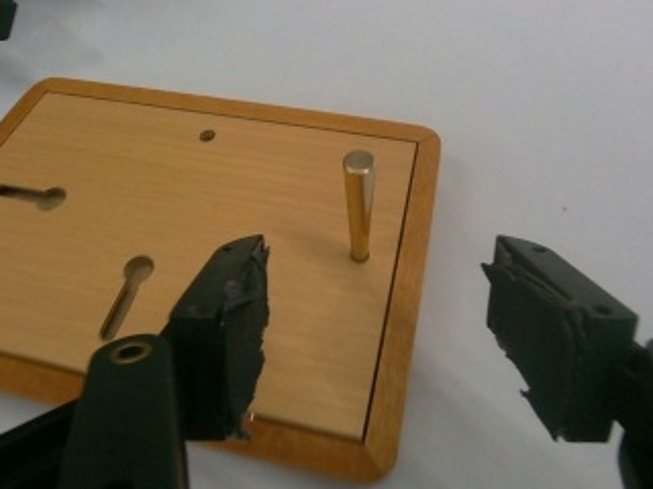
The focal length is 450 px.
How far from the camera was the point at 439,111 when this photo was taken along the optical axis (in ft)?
0.646

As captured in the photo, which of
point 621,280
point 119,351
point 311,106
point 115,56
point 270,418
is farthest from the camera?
point 115,56

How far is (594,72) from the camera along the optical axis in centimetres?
20.5

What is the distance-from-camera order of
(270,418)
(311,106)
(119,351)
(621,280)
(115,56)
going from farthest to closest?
1. (115,56)
2. (311,106)
3. (621,280)
4. (270,418)
5. (119,351)

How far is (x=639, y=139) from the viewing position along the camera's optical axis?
18.2 cm

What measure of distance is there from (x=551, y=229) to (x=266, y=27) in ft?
0.588

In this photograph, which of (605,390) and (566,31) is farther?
(566,31)

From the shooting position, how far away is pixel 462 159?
18.2cm

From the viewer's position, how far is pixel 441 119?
194 mm

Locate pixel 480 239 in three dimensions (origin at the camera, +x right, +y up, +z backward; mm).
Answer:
(57, 2, -162)

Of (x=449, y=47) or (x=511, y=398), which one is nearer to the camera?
(x=511, y=398)

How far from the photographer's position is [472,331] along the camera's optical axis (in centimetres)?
14.5

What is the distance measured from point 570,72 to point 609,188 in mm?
70

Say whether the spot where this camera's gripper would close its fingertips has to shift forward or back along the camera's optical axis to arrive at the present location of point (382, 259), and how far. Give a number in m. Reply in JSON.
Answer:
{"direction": "forward", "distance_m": 0.025}

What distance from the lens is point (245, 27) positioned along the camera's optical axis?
0.241 m

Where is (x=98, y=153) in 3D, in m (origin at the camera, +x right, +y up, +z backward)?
(-0.084, 0.034, -0.167)

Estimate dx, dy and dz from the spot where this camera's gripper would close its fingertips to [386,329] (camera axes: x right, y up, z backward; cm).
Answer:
(0.4, -1.8, -1.4)

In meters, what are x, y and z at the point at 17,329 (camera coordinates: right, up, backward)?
(-0.093, -0.025, -0.136)

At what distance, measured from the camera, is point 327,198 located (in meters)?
0.150

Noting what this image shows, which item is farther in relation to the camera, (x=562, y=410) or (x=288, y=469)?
(x=288, y=469)

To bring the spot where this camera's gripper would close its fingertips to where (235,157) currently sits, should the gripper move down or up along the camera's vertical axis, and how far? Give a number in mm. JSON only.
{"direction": "up", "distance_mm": 38}

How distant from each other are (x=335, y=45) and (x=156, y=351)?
203 millimetres

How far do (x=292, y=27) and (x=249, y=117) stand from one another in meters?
0.097

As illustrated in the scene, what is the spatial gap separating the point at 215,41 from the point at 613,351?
234 mm

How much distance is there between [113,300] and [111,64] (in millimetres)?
150

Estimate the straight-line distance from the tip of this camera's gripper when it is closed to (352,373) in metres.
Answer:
0.031

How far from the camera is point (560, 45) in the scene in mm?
216
